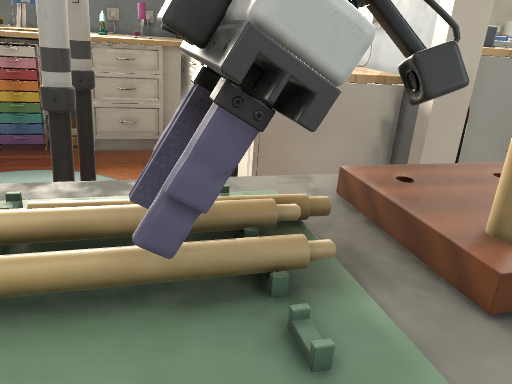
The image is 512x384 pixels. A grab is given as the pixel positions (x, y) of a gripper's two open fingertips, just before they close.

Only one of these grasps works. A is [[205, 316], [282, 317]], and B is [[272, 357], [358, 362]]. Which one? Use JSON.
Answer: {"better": "B", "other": "finger_hits_object"}

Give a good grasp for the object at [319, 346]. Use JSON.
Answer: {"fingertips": [[274, 346], [340, 338]]}

